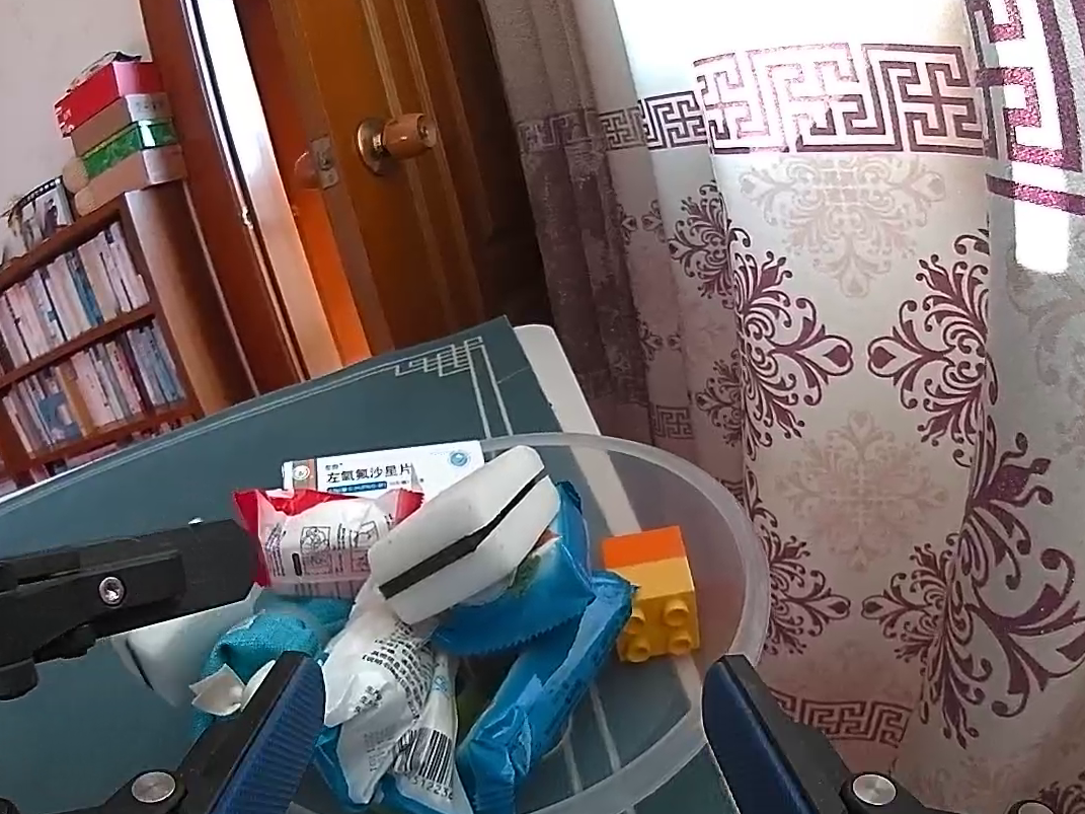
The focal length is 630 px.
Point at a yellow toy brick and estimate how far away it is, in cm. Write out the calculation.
Location: (651, 559)
Opposite edges: (640, 532), (662, 655)
Size in the image = √((662 − 640)² + (655 − 532)²) = 125 px
True size ≈ 4.8 cm
Distance = focal length × true size ÷ size in the image = 630 × 4.8 ÷ 125 = 24.2 cm
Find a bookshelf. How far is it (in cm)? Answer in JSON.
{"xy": [100, 339], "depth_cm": 127.6}
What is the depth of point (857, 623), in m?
0.336
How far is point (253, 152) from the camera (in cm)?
130.9
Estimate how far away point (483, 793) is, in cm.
15.7
